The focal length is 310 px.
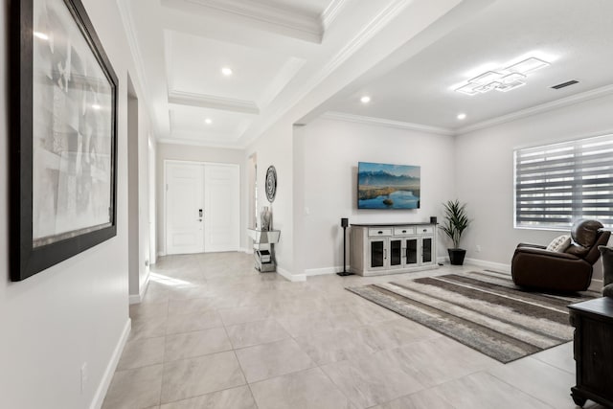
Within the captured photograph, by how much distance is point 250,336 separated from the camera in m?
2.69

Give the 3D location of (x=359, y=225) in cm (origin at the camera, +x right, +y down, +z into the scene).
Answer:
(89, 35, 513)

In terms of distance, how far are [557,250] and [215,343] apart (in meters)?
4.45

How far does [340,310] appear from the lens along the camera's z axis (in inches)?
131

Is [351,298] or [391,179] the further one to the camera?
[391,179]

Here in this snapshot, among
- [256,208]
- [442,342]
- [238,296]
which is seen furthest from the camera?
[256,208]

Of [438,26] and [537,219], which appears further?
[537,219]

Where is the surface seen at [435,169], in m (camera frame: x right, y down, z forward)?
(2.65, -0.73, 6.30)

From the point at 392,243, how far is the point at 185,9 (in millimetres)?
4299

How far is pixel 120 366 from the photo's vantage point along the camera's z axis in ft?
7.14

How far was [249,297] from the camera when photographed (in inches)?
151

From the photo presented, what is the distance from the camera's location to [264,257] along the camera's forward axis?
532 centimetres

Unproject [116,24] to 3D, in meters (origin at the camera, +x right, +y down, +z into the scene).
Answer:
(-1.37, -1.30, 2.21)

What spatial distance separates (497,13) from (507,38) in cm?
48

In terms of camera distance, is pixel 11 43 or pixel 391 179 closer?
pixel 11 43

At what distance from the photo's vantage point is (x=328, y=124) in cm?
528

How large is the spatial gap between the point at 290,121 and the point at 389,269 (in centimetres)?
293

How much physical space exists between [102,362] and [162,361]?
51 cm

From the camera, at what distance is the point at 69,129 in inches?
48.2

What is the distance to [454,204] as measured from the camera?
6.41 m

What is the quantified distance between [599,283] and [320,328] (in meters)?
4.14

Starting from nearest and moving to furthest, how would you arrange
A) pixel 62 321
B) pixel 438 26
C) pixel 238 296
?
pixel 62 321
pixel 438 26
pixel 238 296

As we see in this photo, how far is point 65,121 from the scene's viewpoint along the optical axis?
1.18m
